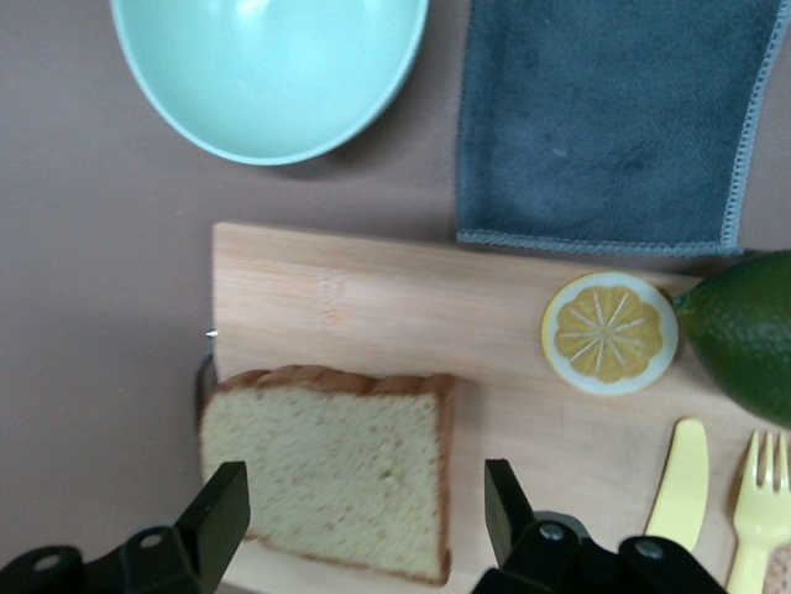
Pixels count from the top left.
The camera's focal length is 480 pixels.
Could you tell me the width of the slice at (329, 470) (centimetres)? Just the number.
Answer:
14.1
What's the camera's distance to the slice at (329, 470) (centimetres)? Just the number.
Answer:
25.5
